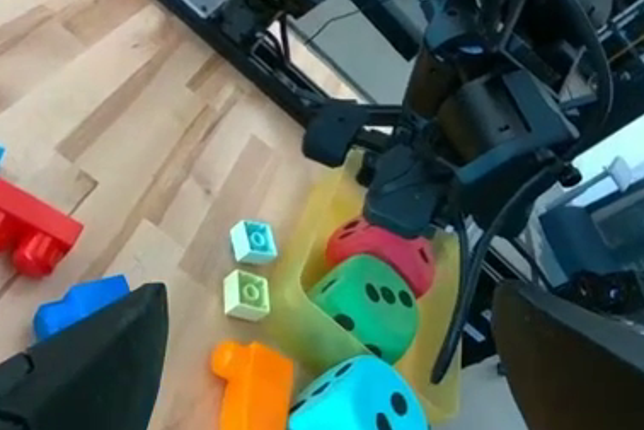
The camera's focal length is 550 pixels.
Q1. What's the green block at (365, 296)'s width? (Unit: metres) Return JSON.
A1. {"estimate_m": 0.085}

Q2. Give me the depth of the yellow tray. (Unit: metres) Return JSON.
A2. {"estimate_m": 0.440}

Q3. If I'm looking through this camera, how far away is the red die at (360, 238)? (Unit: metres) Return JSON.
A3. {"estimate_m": 0.494}

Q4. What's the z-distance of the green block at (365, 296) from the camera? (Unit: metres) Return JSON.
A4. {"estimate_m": 0.445}

